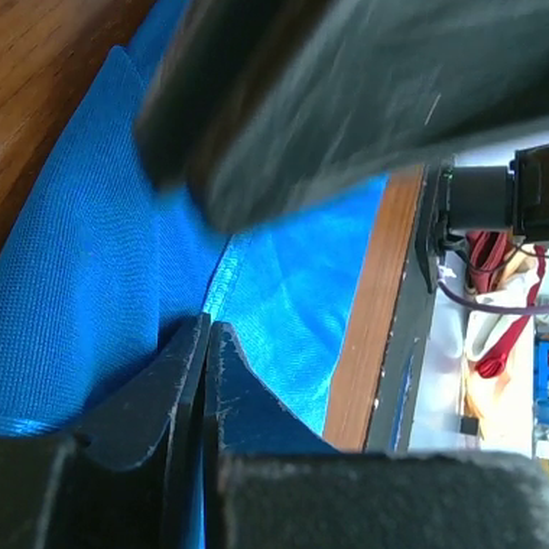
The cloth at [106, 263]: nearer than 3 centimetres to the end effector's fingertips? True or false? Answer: false
